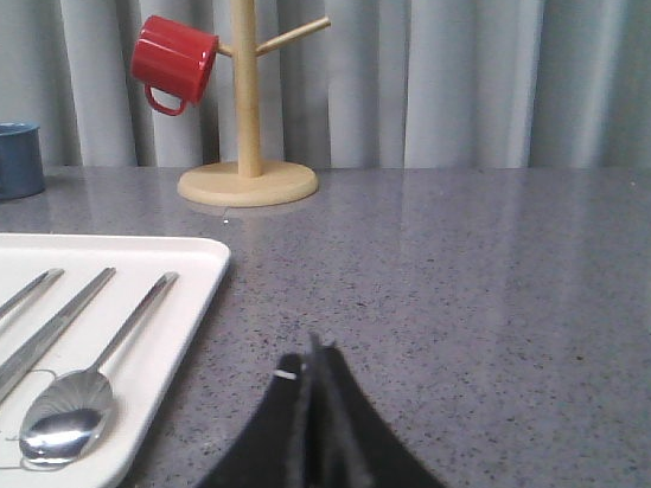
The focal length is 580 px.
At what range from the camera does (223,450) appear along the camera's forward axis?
0.248m

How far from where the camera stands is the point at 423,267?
424 millimetres

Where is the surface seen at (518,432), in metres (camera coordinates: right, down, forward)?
(0.084, 0.082, 0.260)

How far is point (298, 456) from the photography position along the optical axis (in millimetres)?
77

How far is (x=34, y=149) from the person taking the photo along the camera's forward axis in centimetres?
61.0

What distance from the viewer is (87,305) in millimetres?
365

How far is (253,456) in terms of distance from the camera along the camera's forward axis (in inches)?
3.03

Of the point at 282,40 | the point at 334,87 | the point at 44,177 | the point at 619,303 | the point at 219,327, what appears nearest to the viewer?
the point at 219,327

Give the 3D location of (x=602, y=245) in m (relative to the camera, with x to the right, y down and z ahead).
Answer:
(0.212, 0.001, 0.460)

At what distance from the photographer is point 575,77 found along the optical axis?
26.36 inches

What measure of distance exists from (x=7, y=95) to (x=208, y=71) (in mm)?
317

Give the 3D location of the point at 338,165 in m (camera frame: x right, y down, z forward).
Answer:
(0.016, -0.095, 0.702)

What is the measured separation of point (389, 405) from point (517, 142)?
48.8 centimetres

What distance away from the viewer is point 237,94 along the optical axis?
58.6cm

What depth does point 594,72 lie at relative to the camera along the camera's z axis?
660 mm

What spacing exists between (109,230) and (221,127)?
226 millimetres

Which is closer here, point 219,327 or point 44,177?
point 219,327

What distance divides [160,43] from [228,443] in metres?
0.416

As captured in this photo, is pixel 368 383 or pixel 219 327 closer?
pixel 368 383

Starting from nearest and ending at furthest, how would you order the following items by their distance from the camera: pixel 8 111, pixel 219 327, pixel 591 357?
pixel 591 357 → pixel 219 327 → pixel 8 111

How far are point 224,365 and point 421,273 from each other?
167 millimetres

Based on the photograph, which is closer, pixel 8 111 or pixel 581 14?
pixel 581 14

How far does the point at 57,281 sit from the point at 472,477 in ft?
0.980
